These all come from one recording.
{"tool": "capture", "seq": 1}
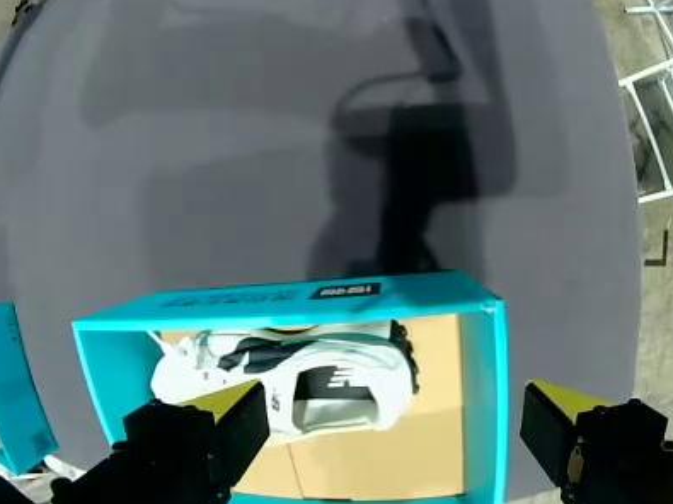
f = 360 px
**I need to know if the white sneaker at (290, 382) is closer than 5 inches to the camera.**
No

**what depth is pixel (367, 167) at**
I'd estimate 14.1 inches.

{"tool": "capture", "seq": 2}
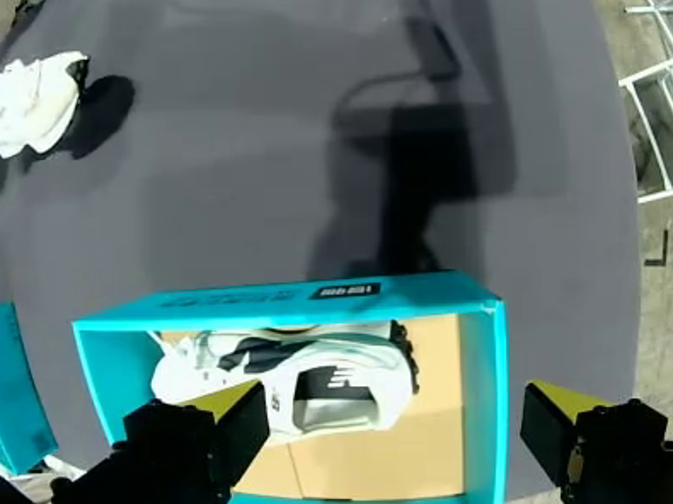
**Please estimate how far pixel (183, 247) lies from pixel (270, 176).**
Looks like 5.3 inches.

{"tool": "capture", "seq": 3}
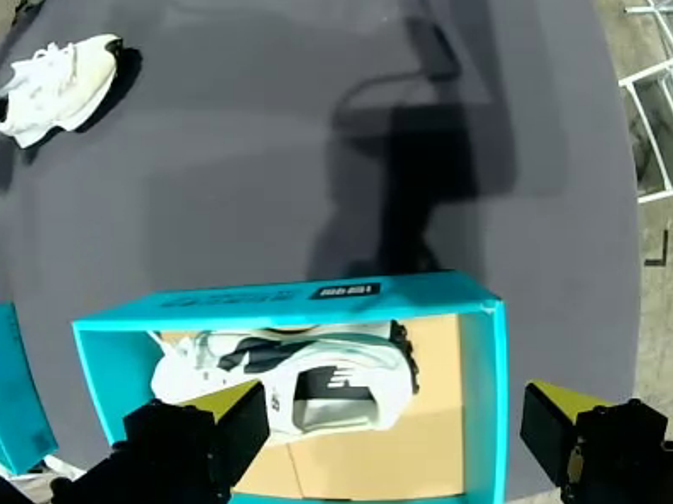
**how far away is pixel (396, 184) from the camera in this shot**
It's about 14.0 inches away.

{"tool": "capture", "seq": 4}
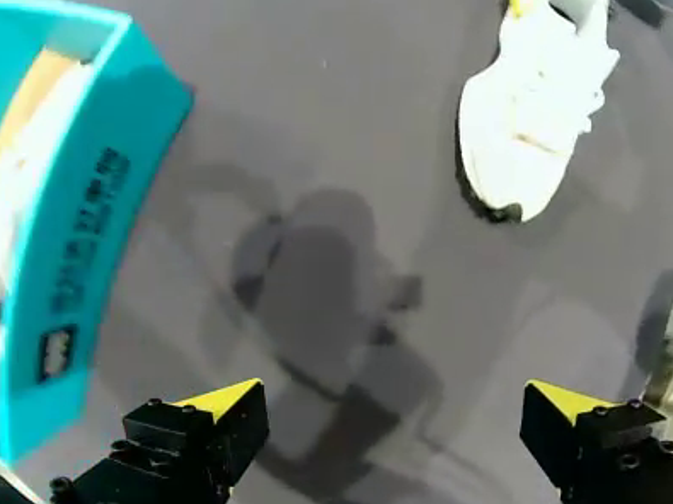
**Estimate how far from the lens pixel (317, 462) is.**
The camera is 12.4 inches from pixel (317, 462).

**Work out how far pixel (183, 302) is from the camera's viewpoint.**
Roughly 12.2 inches.

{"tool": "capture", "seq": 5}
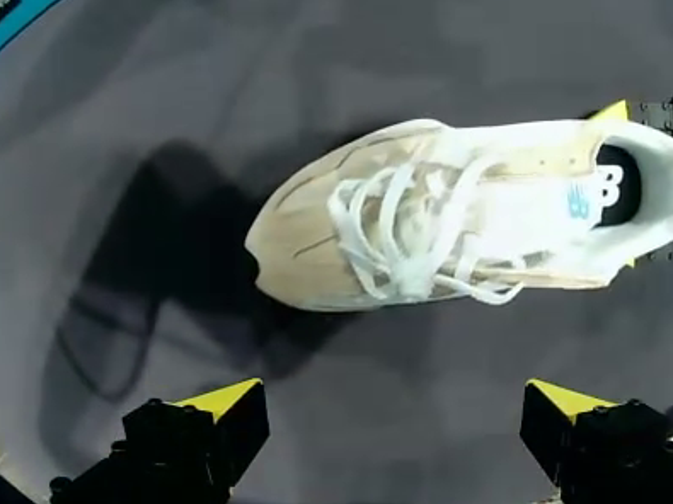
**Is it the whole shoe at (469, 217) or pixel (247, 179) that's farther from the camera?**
Pixel (247, 179) is deeper.

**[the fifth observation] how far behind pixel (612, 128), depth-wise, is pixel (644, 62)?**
Roughly 2.2 inches farther from the camera.

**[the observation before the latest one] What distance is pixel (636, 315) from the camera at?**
About 12.9 inches from the camera.

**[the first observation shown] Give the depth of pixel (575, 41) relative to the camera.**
I'd say 12.2 inches.

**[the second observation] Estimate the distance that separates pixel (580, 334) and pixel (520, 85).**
I get 11.6 inches.

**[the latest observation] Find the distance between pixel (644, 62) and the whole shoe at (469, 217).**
It comes to 10.8 inches.

